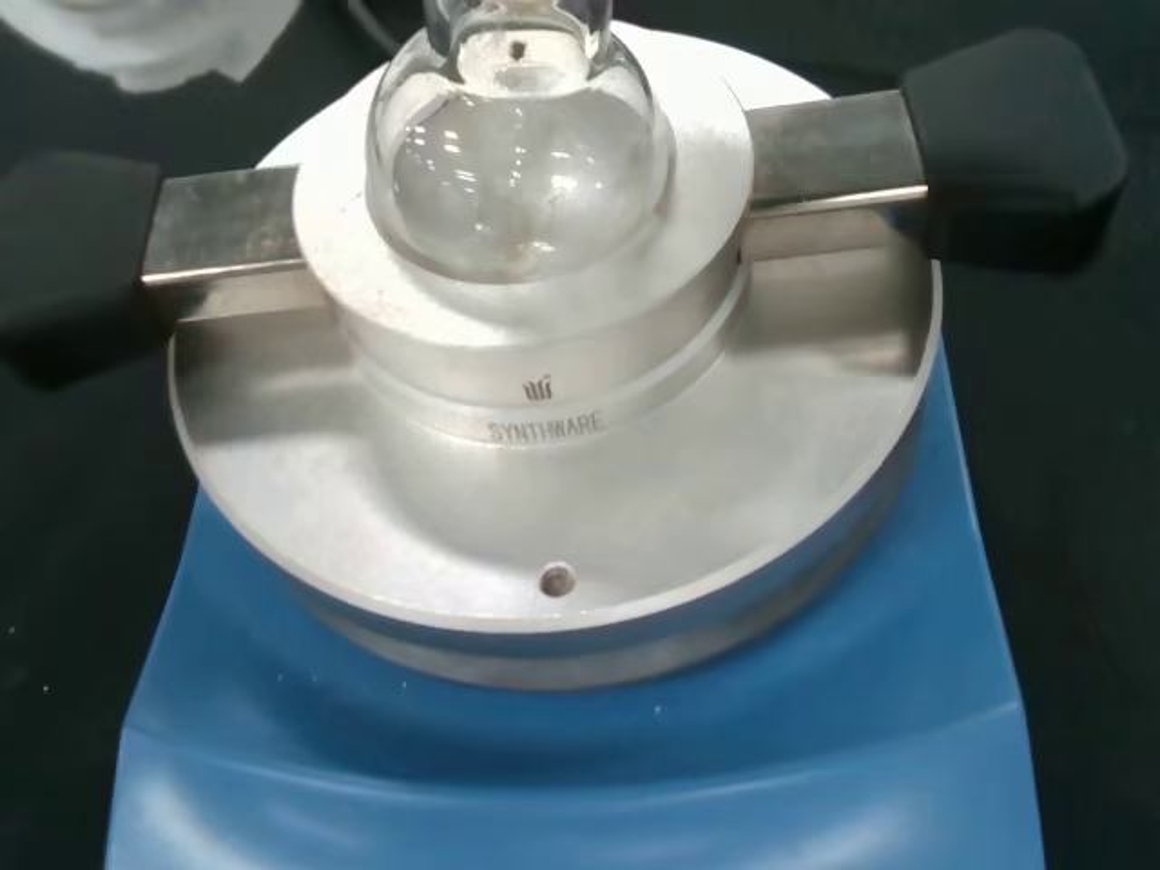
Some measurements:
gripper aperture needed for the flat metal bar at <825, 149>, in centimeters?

2.7

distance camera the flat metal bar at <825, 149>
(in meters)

0.186

